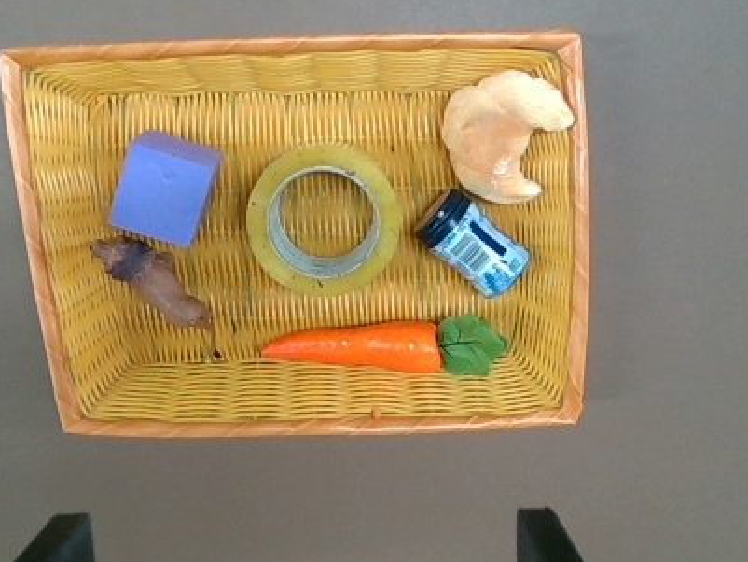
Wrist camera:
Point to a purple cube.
163,189

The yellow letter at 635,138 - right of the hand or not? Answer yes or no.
Not in this picture.

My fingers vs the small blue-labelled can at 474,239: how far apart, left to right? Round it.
Right by 4 in.

